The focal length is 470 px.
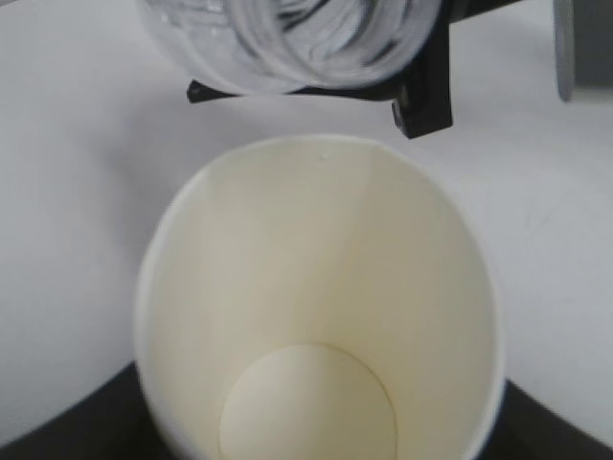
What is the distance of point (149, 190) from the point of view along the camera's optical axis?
0.264 metres

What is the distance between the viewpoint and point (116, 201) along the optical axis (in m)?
0.257

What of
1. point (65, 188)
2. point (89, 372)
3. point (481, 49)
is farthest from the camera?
point (481, 49)

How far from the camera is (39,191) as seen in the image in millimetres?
259

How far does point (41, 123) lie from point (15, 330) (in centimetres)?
14.0

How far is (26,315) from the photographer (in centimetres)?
21.3

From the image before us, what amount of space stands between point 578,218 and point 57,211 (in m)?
0.283

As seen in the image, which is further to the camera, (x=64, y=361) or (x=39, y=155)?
(x=39, y=155)

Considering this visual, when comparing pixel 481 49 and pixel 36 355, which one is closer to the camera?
pixel 36 355

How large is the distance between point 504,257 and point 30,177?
261 millimetres

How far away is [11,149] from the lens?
0.906ft

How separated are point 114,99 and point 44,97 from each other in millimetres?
44

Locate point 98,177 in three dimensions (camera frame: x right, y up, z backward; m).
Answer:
(-0.117, 0.021, -0.267)

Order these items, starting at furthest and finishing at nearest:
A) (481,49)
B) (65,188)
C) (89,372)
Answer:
(481,49) → (65,188) → (89,372)

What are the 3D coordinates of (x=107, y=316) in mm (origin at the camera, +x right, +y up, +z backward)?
(-90, -46, -215)

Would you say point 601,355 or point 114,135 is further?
point 114,135

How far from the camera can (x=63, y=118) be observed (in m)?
0.295

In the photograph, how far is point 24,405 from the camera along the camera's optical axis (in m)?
0.189

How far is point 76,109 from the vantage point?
30.1 cm

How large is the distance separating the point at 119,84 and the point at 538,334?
0.292 metres

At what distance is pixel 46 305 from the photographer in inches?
8.53

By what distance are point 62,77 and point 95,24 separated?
6.7 cm

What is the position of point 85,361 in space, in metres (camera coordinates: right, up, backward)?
(-0.094, -0.063, -0.202)
